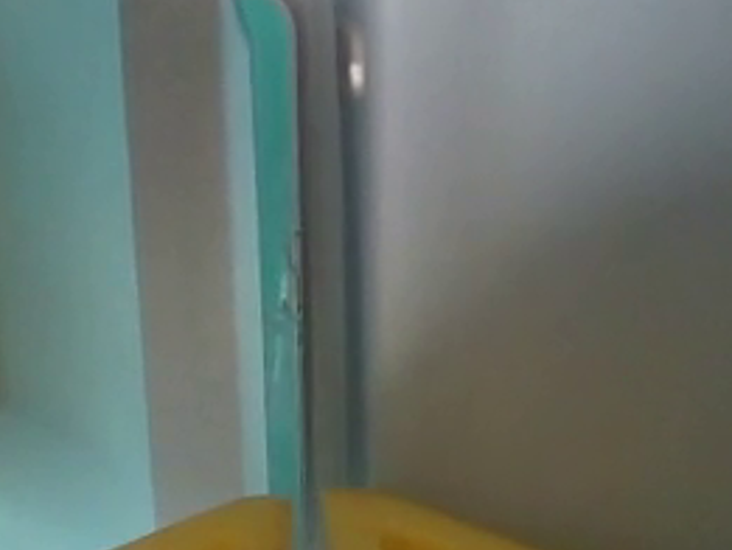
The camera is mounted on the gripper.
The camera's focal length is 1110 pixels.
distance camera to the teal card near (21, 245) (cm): 11.9
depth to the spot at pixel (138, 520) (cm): 11.9
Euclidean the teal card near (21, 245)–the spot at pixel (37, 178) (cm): 0.9
